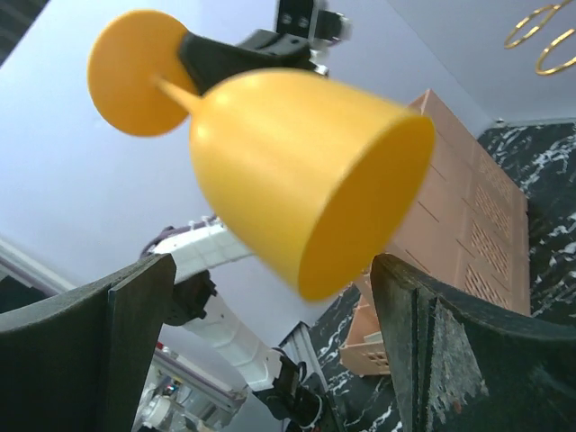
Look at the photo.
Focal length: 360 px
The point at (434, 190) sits 0.455 meters from the camera.
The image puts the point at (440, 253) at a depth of 0.413 meters.
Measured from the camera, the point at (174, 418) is 0.922 meters away.
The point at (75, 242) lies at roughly 0.857 meters from the camera.
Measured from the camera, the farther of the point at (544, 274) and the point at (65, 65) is the point at (65, 65).
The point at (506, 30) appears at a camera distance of 0.661 meters.
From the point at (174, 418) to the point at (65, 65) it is 0.896 meters.
